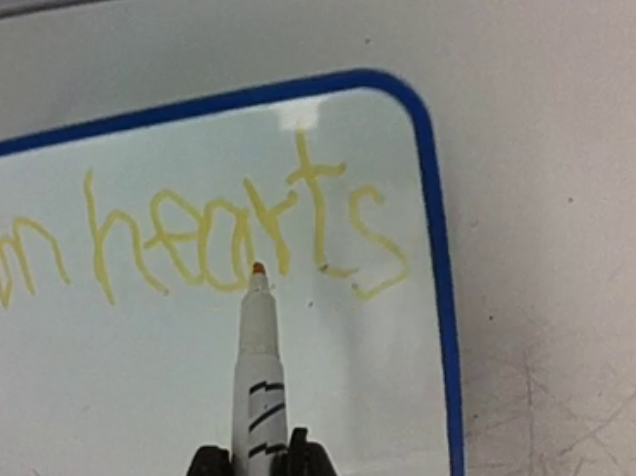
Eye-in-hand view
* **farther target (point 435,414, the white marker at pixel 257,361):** point 435,414
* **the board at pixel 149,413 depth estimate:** 24.1 centimeters
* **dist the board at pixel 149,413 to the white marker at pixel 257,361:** 15.0 centimeters
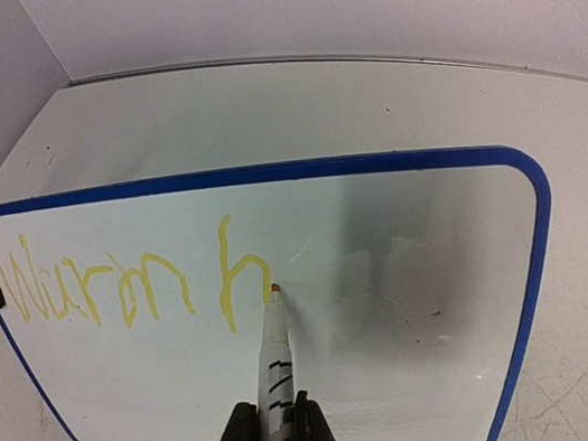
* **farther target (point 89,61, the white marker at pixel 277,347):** point 89,61
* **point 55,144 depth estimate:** 53.6 centimeters
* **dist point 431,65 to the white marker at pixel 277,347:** 45.8 centimeters
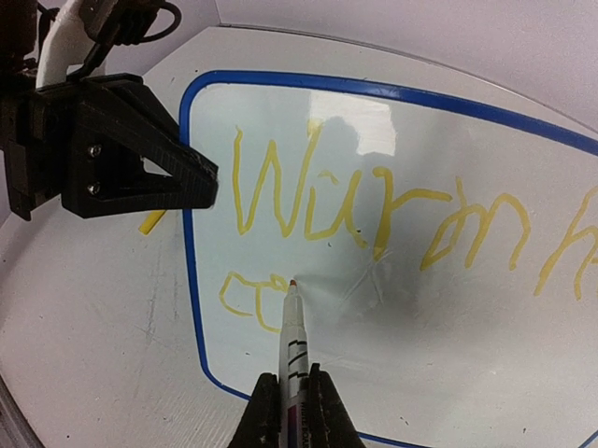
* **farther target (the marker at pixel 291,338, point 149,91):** point 149,91
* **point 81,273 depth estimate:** 31.5 centimeters
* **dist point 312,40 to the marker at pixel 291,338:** 54.0 centimeters
